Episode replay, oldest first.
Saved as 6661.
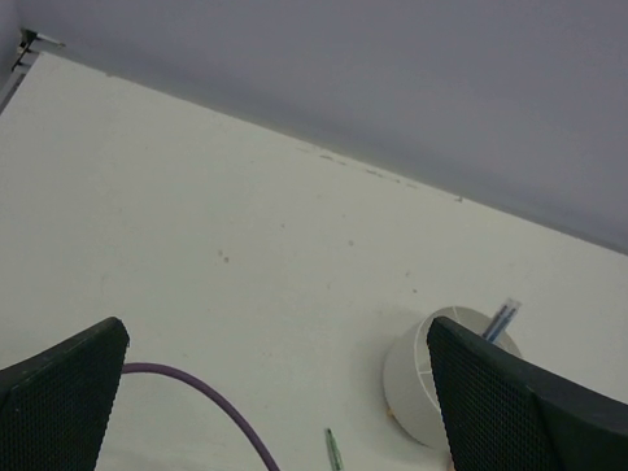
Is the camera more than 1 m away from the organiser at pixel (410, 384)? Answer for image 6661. no
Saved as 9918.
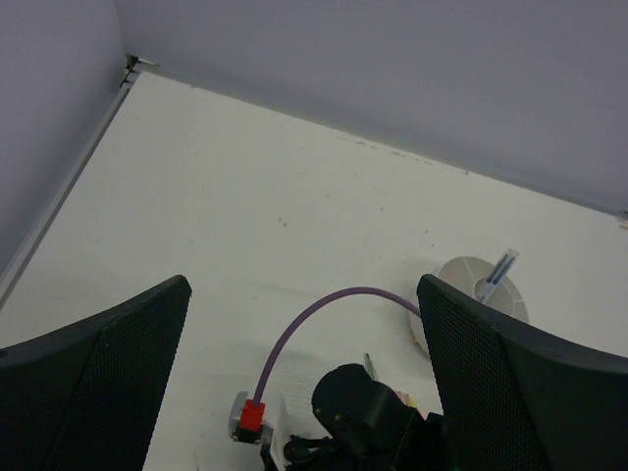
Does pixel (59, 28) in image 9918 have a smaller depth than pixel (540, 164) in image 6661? yes
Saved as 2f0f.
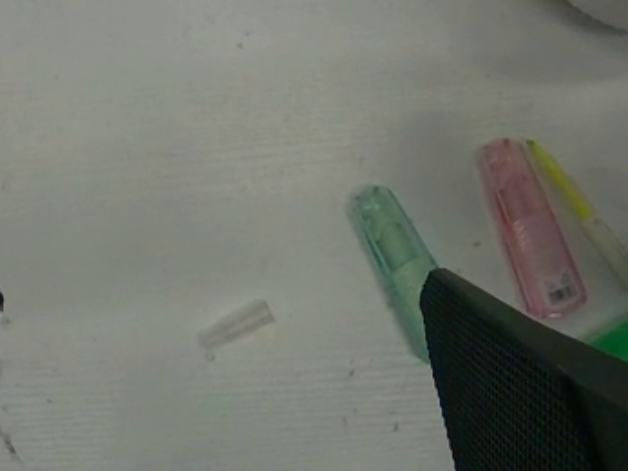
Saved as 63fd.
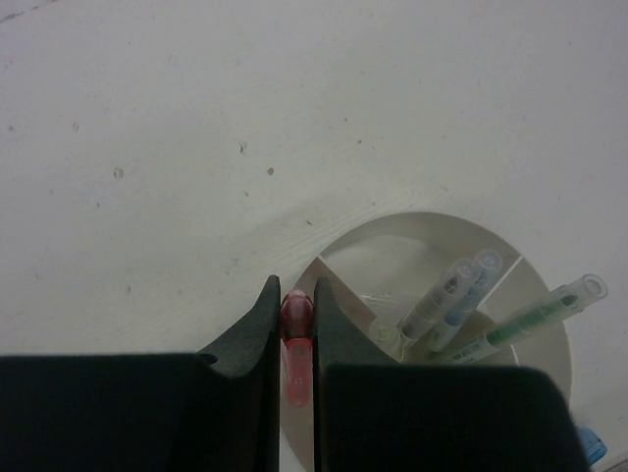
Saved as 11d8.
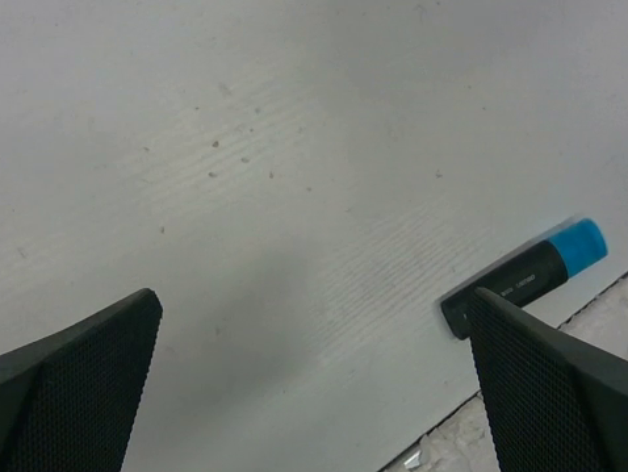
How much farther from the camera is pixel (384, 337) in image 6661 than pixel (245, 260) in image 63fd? 0.363 m
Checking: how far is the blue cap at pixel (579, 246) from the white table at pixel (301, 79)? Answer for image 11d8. ~0.182 m
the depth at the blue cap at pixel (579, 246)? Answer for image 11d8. ~0.284 m
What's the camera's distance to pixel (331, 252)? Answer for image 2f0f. ~0.330 m
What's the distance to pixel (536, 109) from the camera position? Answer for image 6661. ~0.746 m
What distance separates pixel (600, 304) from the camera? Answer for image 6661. ~0.824 m
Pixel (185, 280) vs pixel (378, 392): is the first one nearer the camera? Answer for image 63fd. no
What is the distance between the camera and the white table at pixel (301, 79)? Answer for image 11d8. ~0.272 m
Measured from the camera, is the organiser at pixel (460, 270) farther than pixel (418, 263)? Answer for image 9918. no
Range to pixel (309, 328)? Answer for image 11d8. ~0.261 m
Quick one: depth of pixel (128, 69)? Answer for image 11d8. ~0.253 m
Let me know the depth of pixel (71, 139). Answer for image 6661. ~0.629 m
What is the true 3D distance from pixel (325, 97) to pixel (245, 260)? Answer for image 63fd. ~0.138 m
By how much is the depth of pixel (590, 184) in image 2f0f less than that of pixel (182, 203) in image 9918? 0.223 m
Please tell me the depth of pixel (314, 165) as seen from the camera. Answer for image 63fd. ~0.285 m
